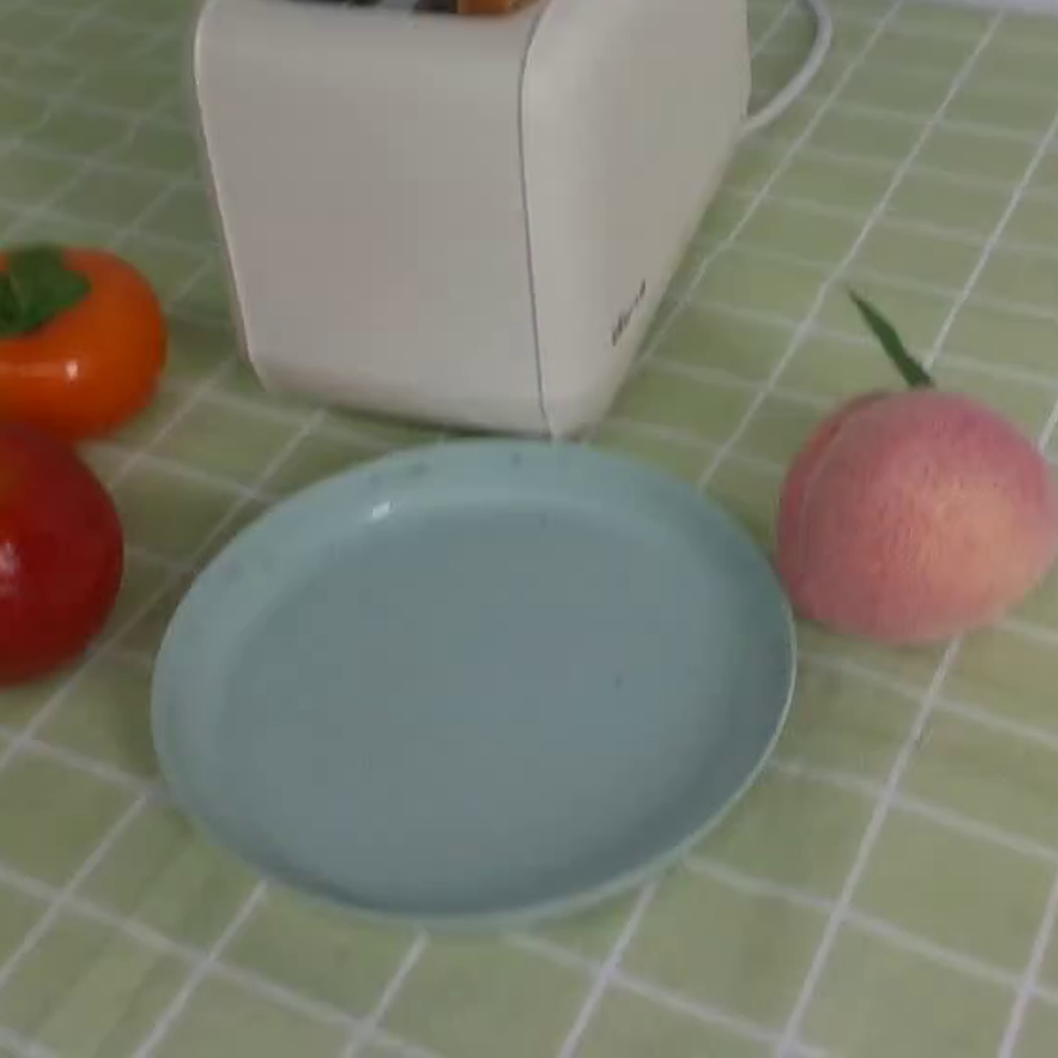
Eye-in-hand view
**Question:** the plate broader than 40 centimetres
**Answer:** No.

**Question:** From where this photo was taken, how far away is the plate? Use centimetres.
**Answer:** 52.2

